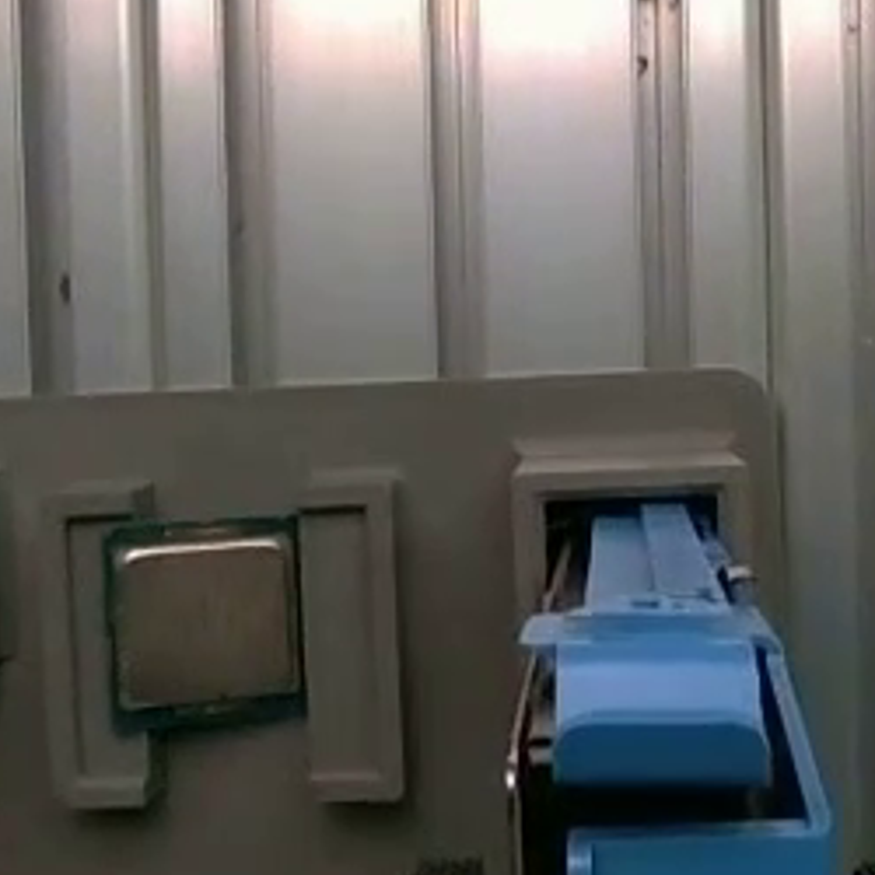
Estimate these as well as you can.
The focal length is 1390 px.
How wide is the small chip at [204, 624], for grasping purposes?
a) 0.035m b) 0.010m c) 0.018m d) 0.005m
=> a
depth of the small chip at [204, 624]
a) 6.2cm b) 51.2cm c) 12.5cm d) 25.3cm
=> d
